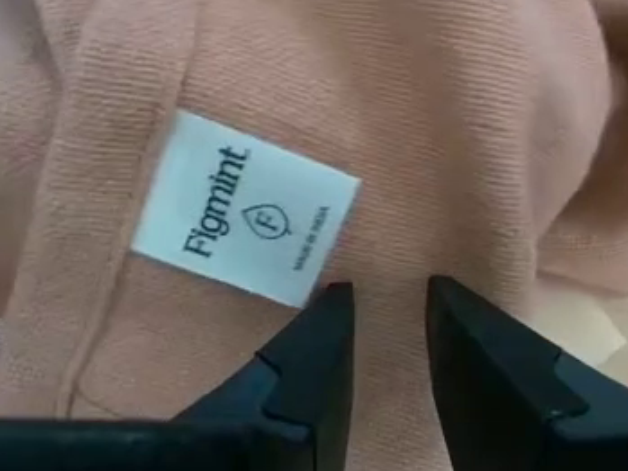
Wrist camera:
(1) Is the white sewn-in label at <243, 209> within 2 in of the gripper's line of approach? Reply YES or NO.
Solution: YES
